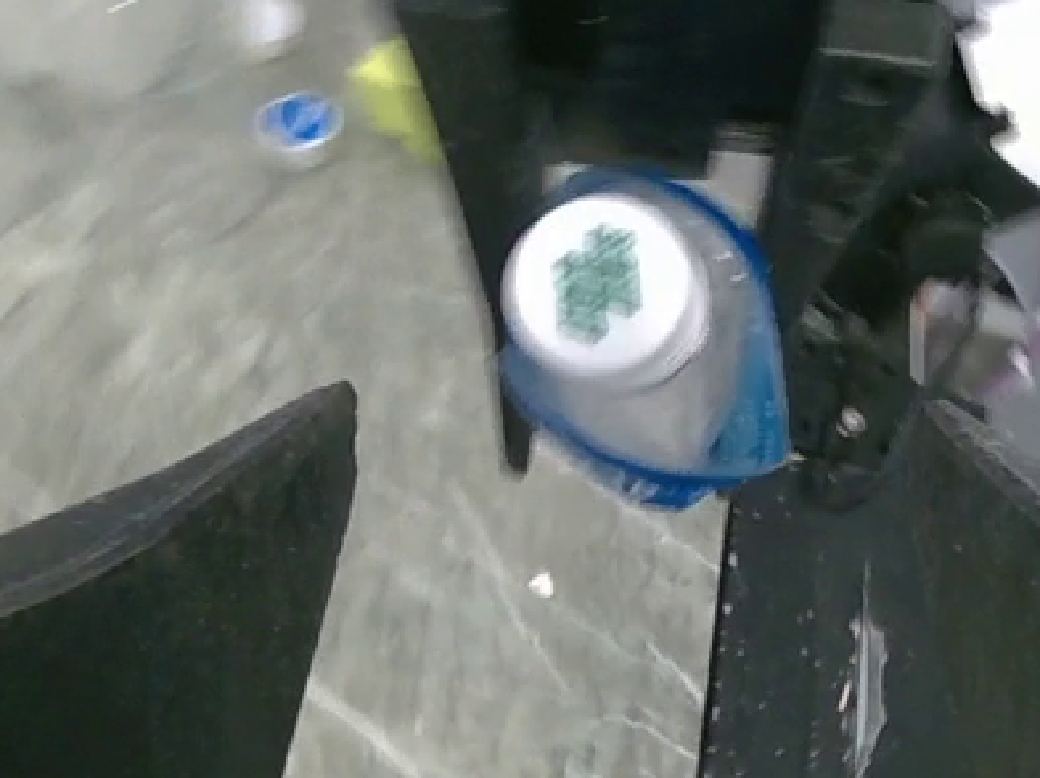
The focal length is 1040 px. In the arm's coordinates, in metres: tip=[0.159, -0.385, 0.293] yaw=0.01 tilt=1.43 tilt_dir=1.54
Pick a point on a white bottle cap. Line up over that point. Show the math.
White bottle cap: pixel (633, 324)
Going straight down, the gripper lands at: (433, 717)
Gap right in the image ≈ 0.000 m
Gap up in the image ≈ 0.019 m
Image right, in the arm's axes = (cos(yaw), sin(yaw)) = (cos(0.01), sin(0.01)) = (1.000, 0.010)
Image up, in the arm's axes = (-sin(yaw), cos(yaw)) = (-0.010, 1.000)
Move = gap right × image right + gap up × image up = 0.000 × (1.000, 0.010) + 0.019 × (-0.010, 1.000) = (0.000, 0.019) m
New position = tip + move = (0.159, -0.385) + (0.000, 0.019) = (0.159, -0.366) m
Length of the move = √(0.000² + 0.019²) = 0.019 m
Lined up before moving (within 0.02 m)? 0.019 < 0.02, so yes
